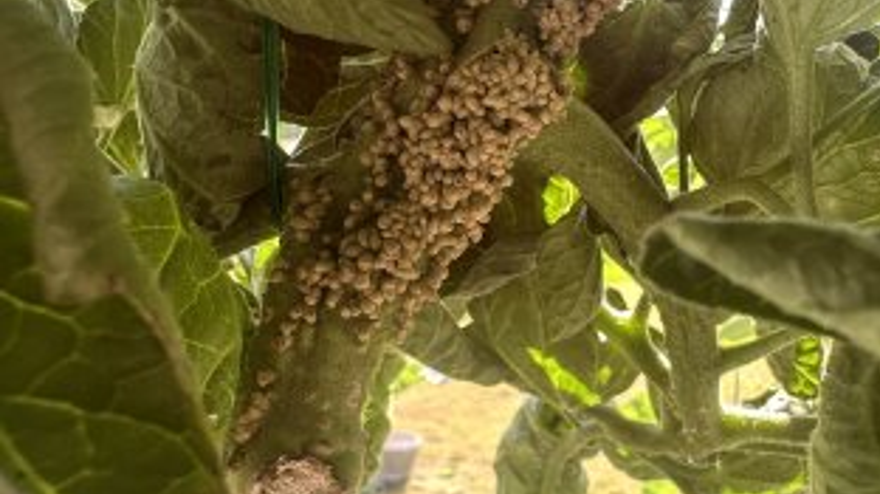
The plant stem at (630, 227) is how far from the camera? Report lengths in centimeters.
30.5 centimeters
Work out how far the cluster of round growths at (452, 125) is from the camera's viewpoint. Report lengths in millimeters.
274 millimeters
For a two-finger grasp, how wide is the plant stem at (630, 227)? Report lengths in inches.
0.3 inches
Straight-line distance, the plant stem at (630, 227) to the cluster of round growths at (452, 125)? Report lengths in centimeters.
4.3 centimeters
